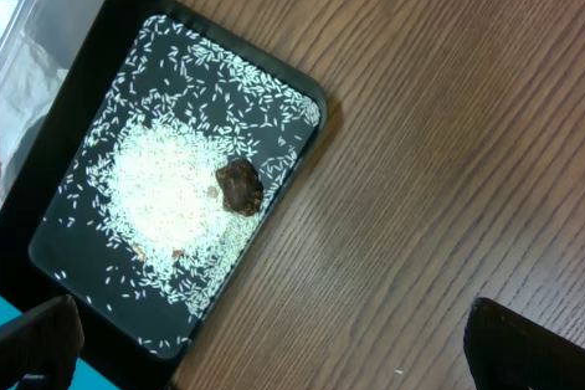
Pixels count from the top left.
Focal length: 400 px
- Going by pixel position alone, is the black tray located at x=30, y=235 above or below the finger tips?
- Above.
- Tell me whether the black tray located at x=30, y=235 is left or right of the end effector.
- Left.
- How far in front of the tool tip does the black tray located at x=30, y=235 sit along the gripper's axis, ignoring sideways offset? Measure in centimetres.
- 22.5 cm.
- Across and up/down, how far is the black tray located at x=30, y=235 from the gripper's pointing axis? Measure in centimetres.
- Left 21.5 cm; down 12.8 cm.
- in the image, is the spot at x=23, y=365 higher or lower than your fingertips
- Lower.
